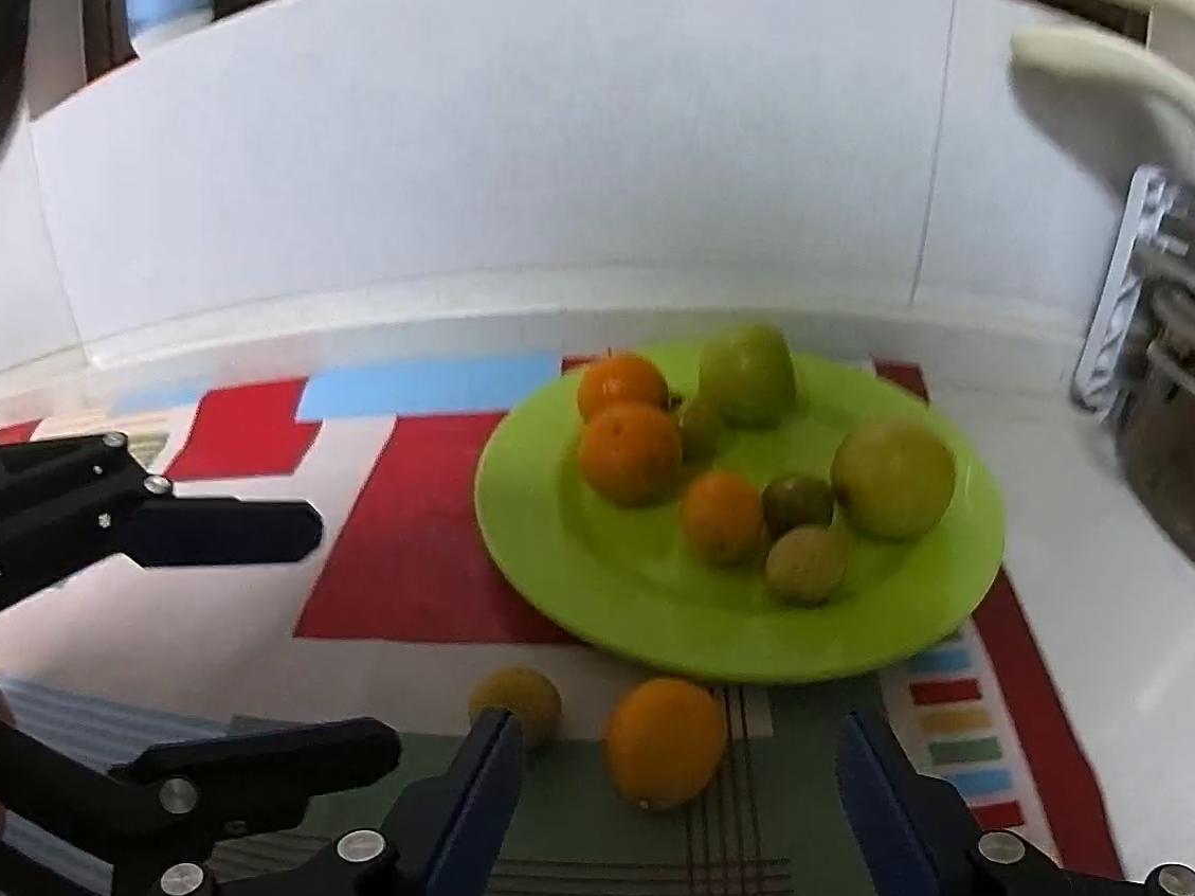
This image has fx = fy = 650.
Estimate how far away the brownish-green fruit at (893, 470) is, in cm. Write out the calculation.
Actual size ≈ 4.6 cm
Endpoints: (893, 419), (893, 539)
Size in pixels = 539 − 419 = 120 px
Distance from the camera = focal length × actual size ÷ size in pixels = 650 × 4.6 ÷ 120 = 24.9 cm
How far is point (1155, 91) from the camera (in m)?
0.20
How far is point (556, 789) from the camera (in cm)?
18.0
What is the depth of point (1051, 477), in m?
0.31
